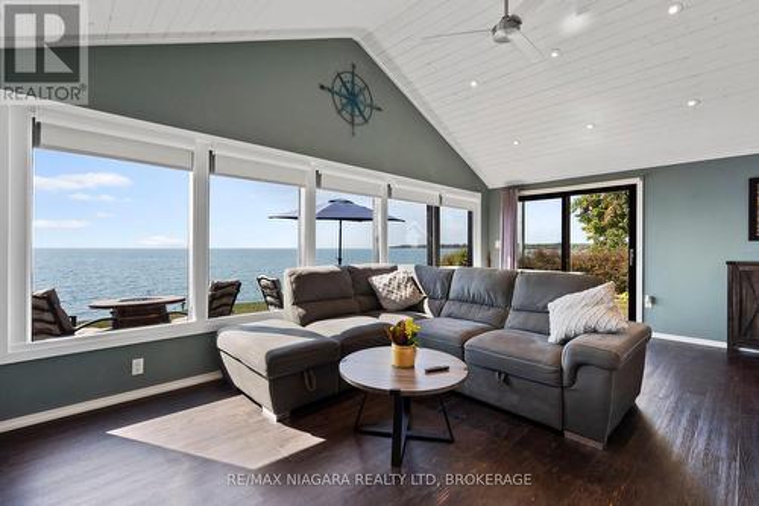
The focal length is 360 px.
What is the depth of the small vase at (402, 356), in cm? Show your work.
Edge pixels: (392, 356), (416, 356)
True span ≈ 14.9 cm
Span in pixels = 416 - 392 = 24 px
Distance = focal length * true span / span in pixels = 360 * 14.9 / 24 = 223.5 cm
